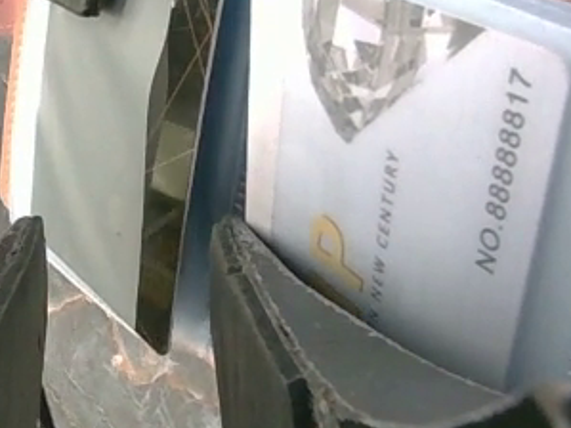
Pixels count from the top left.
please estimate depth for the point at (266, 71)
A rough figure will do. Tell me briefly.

13 cm.

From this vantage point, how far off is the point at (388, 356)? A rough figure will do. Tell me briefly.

It's 9 cm away.

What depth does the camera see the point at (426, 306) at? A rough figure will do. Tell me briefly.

11 cm or so.

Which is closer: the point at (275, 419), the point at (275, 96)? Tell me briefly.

the point at (275, 419)

